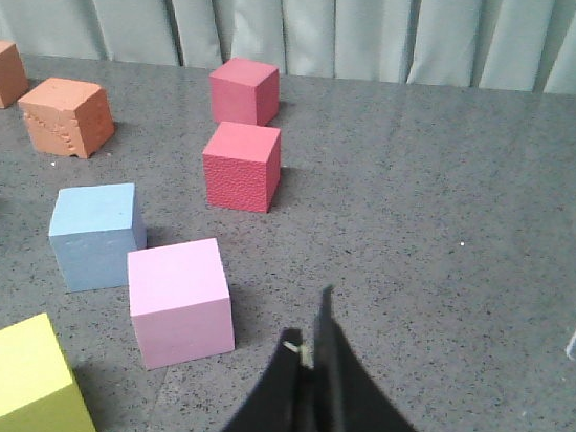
1. Which arrow key, left or right, moves a cursor on this image from the yellow cube at pixel x=29, y=415 toward the pink cube at pixel x=178, y=292?
[1] right
[2] left
1
2. Which side of the image is free of the pink cube at pixel x=178, y=292, right or left?
[1] left
[2] right
2
3. If you read the image row by row starting at the bottom edge, which of the yellow cube at pixel x=29, y=415 or the pink cube at pixel x=178, y=292 comes up first?
[1] the pink cube
[2] the yellow cube
2
